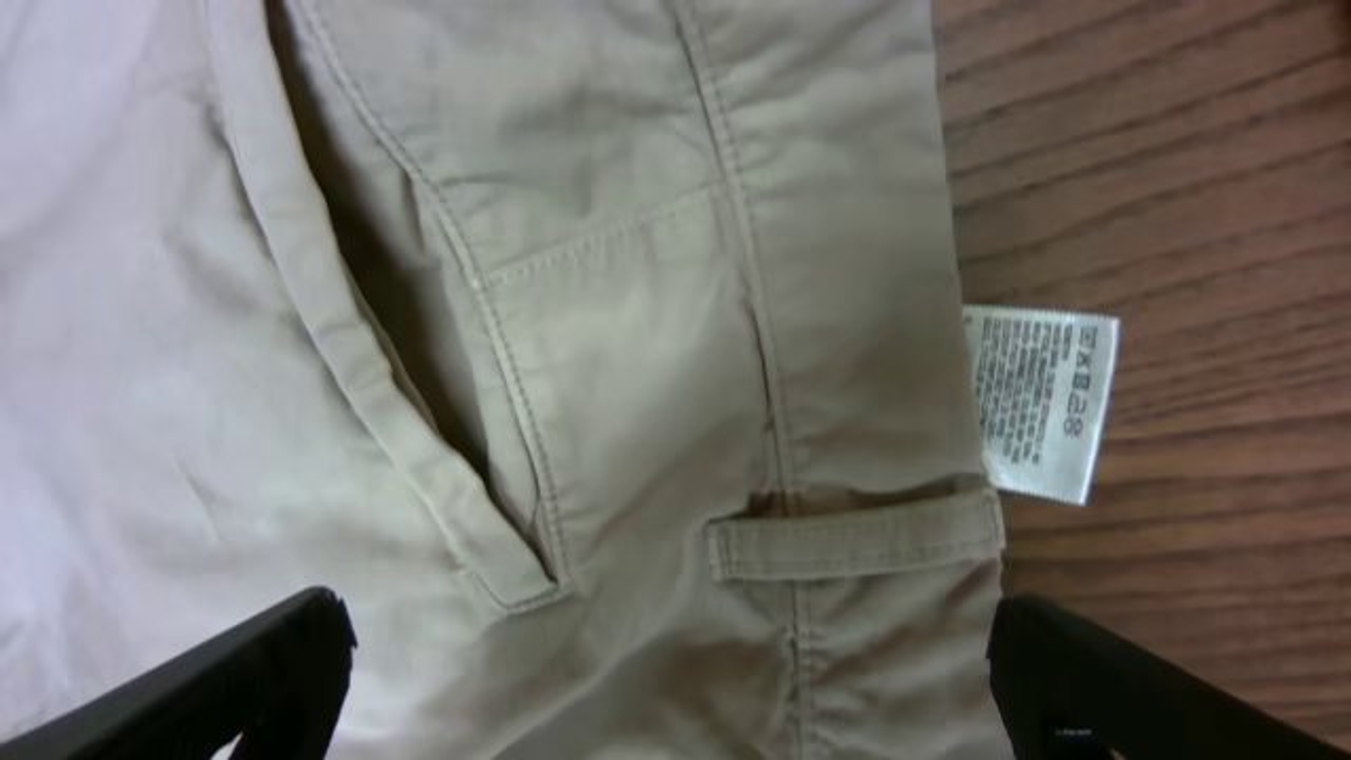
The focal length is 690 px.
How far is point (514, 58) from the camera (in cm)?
16.6
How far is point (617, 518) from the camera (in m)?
0.174
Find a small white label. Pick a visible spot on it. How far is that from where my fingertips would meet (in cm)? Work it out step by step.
Where the fingertips would meet: at (667, 628), depth ≈ 9.5 cm
Small white label: at (1043, 351), depth ≈ 15.6 cm
Forward = object depth − fingertip depth = 15.6 − 9.5 = 6.1 cm
Right of the fingertips ≈ 8.6 cm
Down from the fingertips ≈ -4.1 cm
Total distance = √(forward² + right² + down²) = √(6.1² + 8.6² + (-4.1)²) = 11.3 cm
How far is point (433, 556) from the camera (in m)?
0.186
